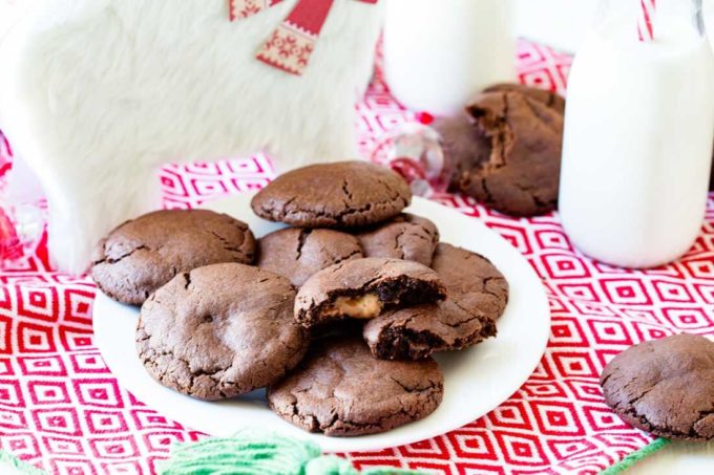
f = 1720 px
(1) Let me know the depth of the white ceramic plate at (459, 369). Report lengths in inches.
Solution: 31.7 inches
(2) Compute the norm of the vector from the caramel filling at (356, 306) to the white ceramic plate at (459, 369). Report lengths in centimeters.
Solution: 6.3 centimeters
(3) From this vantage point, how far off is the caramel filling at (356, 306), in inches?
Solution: 30.7 inches
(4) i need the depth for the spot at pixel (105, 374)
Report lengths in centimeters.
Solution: 81.8 centimeters
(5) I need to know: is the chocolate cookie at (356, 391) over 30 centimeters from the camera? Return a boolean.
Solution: true
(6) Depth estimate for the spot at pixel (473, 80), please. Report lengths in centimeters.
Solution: 103.2 centimeters
